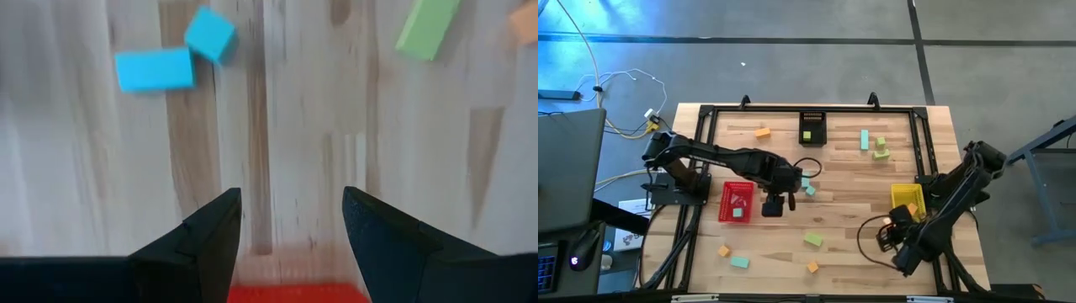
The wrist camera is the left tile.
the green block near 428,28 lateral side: right
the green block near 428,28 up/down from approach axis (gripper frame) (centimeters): 7.7 up
